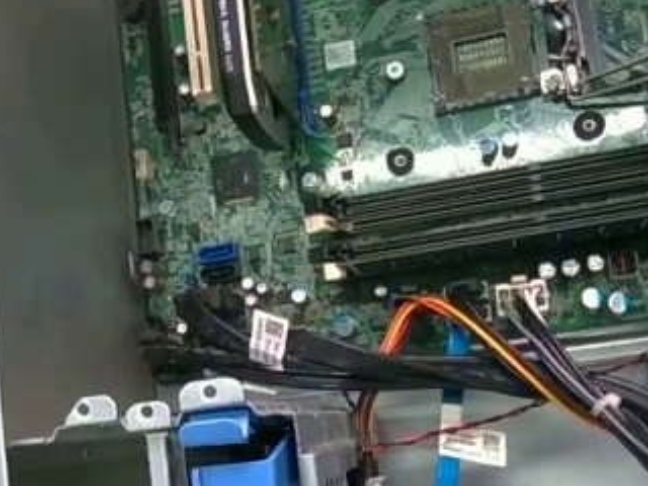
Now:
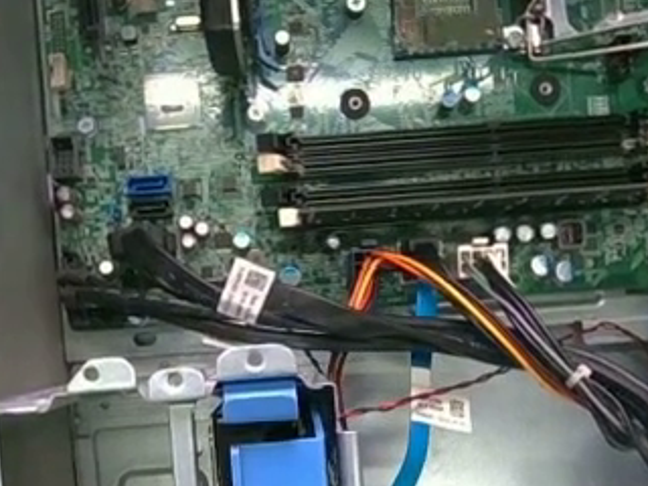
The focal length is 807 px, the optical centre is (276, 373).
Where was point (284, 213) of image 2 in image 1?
[328, 267]
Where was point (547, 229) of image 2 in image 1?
[595, 261]
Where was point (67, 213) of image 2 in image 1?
[149, 284]
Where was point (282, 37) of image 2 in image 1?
[325, 110]
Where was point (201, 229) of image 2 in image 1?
[261, 288]
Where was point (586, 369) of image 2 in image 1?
[614, 397]
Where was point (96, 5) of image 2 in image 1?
[169, 105]
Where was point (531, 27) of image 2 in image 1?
[568, 68]
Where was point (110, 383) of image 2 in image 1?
[97, 417]
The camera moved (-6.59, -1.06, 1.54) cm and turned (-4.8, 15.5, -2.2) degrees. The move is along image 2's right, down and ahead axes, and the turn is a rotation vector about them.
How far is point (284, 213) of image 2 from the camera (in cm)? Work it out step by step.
In image 1: (328, 267)
Lens distortion: small
Corrected for the turn = (328, 267) rotated by (4.8, -15.5, 2.2) degrees = (112, 192)
Shift in x = 112 − 284 = -172 px
Pixels from centre = 112 − 276 = -164 px
Depth = (focal length × move right − pixels from centre × move ahead) / shift = (807 × (-6.59) − (-164) × 1.54) / (-172) = (-5318.13 − (-252.56)) / (-172) = -5065.57 / (-172) = 29.5 cm
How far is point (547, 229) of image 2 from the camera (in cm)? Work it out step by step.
In image 1: (595, 261)
Lens distortion: small
Corrected for the turn = (595, 261) rotated by (4.8, -15.5, 2.2) degrees = (369, 208)
Shift in x = 369 − 547 = -178 px
Pixels from centre = 369 − 276 = 93 px
Depth = (focal length × move right − pixels from centre × move ahead) / shift = (807 × (-6.59) − 93 × 1.54) / (-178) = (-5318.13 − 143.22) / (-178) = -5461.35 / (-178) = 30.7 cm
